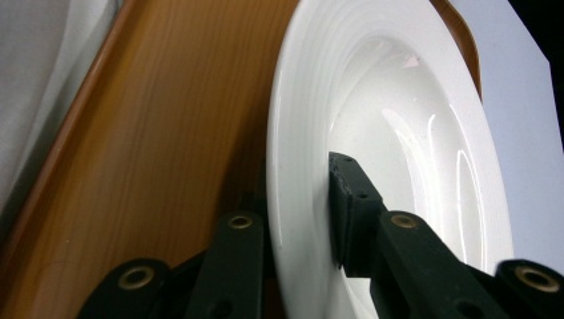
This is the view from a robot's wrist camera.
Is it the case that the tray located at column 152, row 133 is closer to the camera than the point at column 353, row 219? (yes/no) -> No
In this picture, how far from the camera is the point at column 273, row 27 in cm? -> 14.6
For this image, determine the depth of the point at column 49, row 289. Give it in cm. -> 8.0
How far is the point at column 539, row 101 from where the picture was taken in cm? -> 42.9
So how far away from us is the point at column 198, row 25 in this picture in cm? -> 12.3
Straight-line distance, the point at column 539, row 101 to the point at column 107, row 263 in cm? -> 56.8
